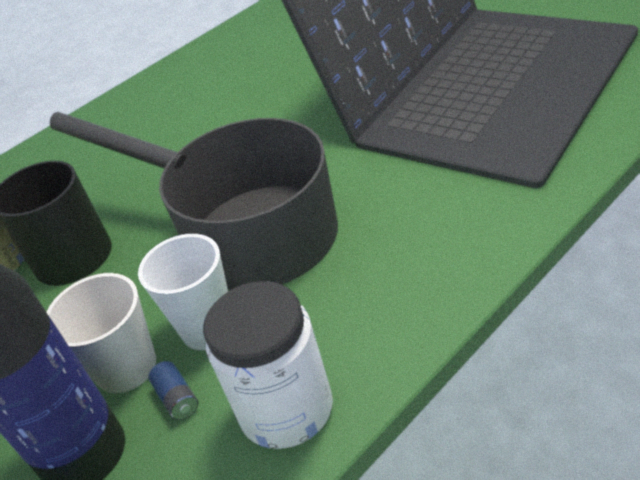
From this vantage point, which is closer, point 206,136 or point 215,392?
point 215,392

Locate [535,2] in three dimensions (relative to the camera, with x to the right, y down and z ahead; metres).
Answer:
(0.315, -0.347, 1.057)

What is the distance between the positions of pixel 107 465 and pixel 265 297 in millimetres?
202

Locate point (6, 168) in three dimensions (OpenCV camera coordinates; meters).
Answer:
(-0.431, -0.098, 0.993)

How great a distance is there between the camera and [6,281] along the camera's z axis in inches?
19.21

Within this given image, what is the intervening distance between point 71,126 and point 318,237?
0.312m

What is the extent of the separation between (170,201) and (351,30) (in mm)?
303

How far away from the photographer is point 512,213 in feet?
2.425

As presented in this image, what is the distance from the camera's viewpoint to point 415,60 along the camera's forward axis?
945mm

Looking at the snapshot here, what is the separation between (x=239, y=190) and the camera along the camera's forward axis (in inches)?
33.02

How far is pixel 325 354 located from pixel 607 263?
4.033 feet

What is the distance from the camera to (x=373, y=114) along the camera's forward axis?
34.89 inches

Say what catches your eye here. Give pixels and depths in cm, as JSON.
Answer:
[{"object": "jar", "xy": [268, 363], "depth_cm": 51.5}, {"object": "battery", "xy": [173, 390], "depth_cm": 61.9}]

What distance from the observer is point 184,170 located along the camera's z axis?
77.6 cm

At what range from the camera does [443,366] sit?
61.9cm

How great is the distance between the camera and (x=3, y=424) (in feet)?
1.732

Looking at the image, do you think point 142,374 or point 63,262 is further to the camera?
point 63,262

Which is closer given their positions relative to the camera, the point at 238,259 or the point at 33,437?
the point at 33,437
